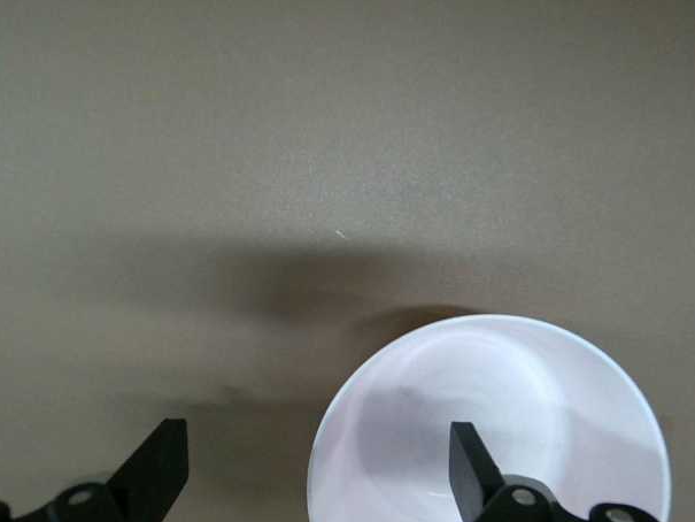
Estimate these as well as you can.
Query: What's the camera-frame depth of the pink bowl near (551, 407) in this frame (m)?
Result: Roughly 0.186 m from the viewpoint.
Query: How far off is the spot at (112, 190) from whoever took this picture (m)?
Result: Roughly 0.187 m from the viewpoint.
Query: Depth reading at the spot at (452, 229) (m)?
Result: 0.185 m.
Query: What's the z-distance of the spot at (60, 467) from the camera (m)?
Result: That's 0.195 m.
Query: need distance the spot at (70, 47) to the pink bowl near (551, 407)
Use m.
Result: It comes to 0.251 m.
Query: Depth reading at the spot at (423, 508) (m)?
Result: Close to 0.192 m.
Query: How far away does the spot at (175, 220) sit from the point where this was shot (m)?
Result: Roughly 0.187 m from the viewpoint.
